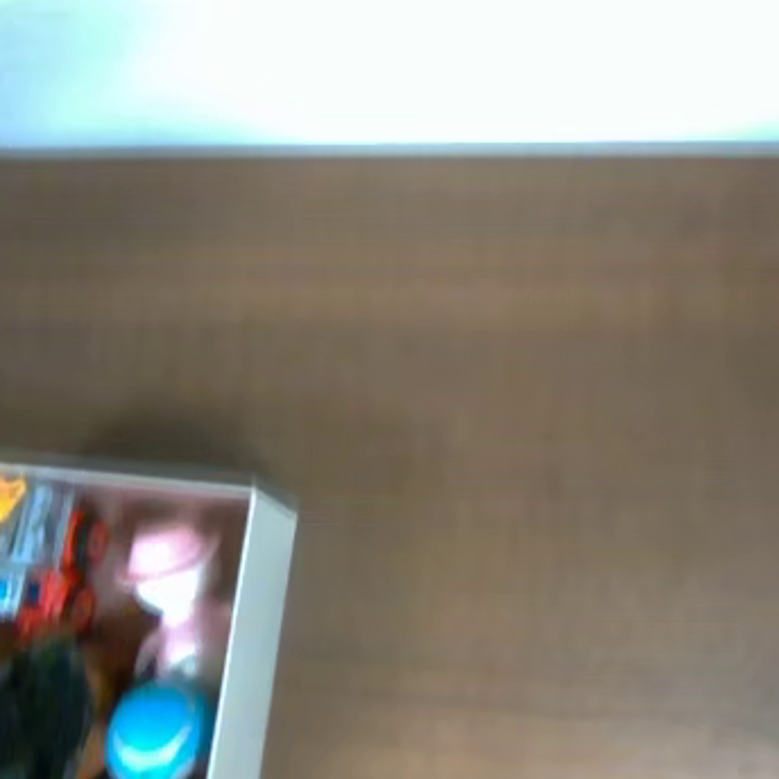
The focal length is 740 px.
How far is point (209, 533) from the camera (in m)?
0.484
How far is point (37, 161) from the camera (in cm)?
59.2
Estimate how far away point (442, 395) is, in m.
0.512
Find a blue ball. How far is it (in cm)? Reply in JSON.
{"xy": [159, 732], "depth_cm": 37.6}
